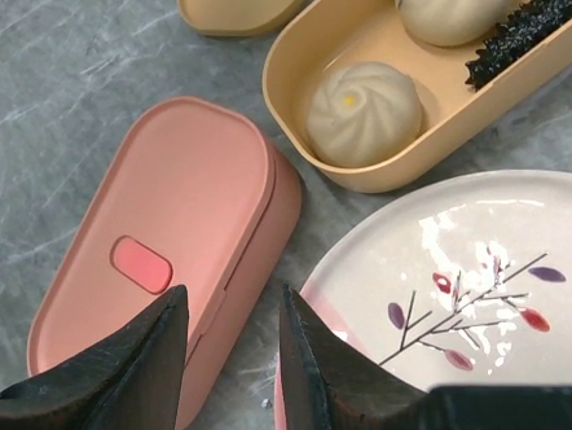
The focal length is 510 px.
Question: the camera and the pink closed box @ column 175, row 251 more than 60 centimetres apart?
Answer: no

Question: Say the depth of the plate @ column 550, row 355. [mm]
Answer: I'd estimate 219 millimetres.

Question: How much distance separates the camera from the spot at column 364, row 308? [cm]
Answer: I'd say 25.5 centimetres.

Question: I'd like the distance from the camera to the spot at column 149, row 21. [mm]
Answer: It's 389 millimetres away.

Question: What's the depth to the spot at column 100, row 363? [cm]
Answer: Roughly 8.6 centimetres.

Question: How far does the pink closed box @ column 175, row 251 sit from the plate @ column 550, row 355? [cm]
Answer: Approximately 17.9 centimetres.

